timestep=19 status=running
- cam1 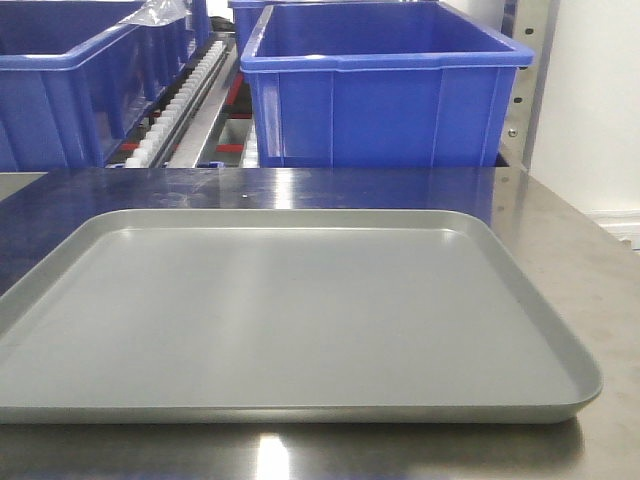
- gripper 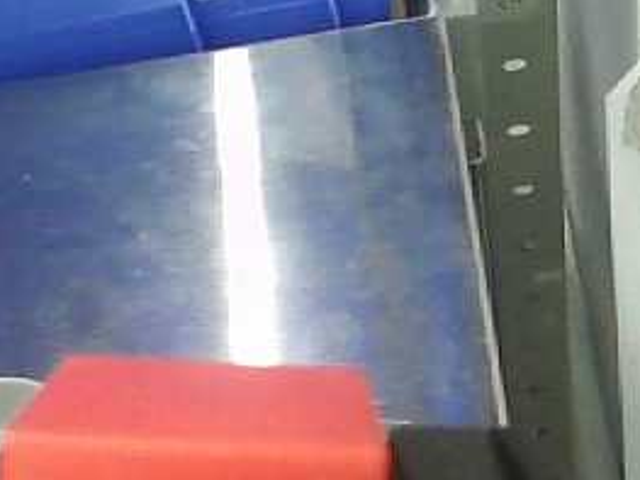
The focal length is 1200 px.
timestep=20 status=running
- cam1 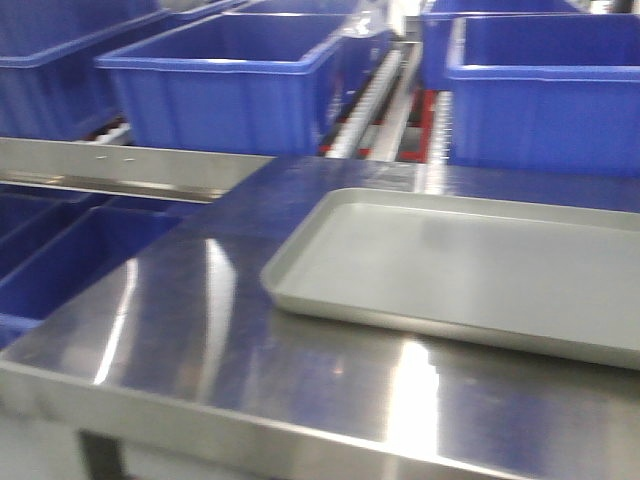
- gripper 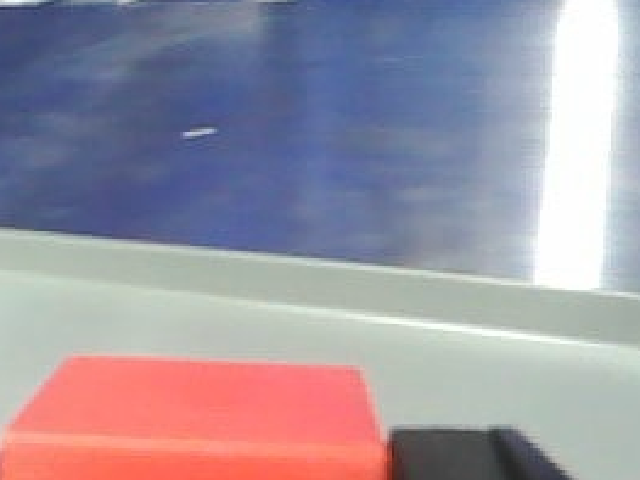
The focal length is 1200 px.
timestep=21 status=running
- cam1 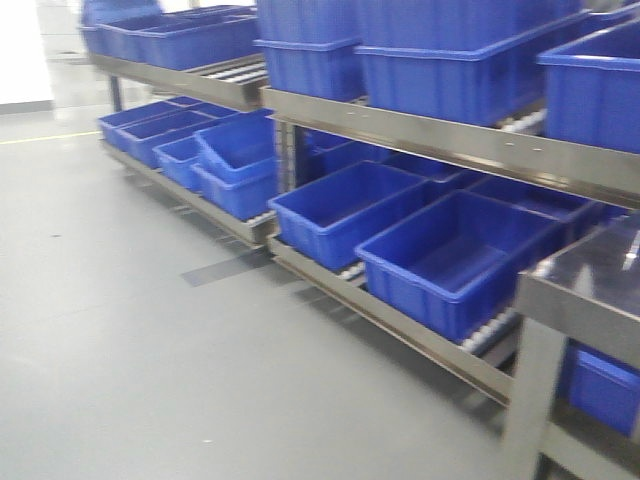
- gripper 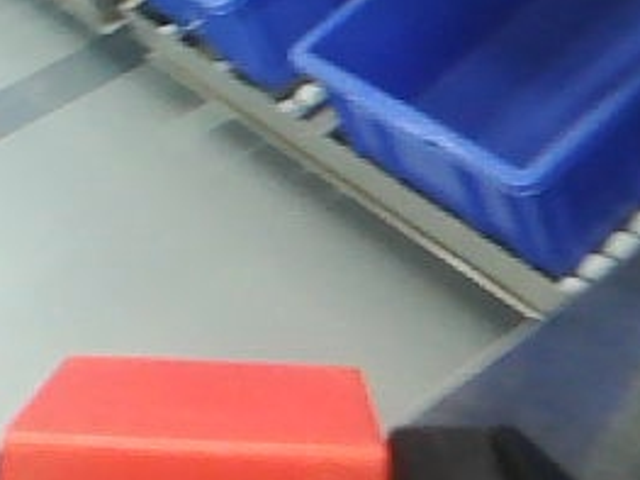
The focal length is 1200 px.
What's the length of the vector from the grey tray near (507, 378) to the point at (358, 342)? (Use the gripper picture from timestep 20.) 2.0 inches
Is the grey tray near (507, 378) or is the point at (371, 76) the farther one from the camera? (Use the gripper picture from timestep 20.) The point at (371, 76)
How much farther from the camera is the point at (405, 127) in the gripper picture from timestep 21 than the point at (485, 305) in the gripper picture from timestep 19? 34.0 inches
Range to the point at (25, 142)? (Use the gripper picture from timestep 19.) 20.2 inches
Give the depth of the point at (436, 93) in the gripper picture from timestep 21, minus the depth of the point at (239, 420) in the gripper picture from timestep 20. 54.5 inches
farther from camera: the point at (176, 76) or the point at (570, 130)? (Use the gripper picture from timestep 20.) The point at (176, 76)
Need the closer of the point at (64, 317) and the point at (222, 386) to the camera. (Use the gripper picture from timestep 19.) The point at (222, 386)
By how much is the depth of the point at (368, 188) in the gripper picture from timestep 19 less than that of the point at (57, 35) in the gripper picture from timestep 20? 5.5 inches
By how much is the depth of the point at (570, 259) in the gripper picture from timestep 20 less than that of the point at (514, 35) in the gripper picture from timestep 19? 11.8 inches
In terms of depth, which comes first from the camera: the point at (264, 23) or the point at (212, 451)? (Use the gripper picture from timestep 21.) The point at (212, 451)
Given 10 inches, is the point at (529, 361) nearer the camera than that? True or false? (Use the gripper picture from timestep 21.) False
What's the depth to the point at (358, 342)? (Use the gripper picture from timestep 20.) 16.3 inches
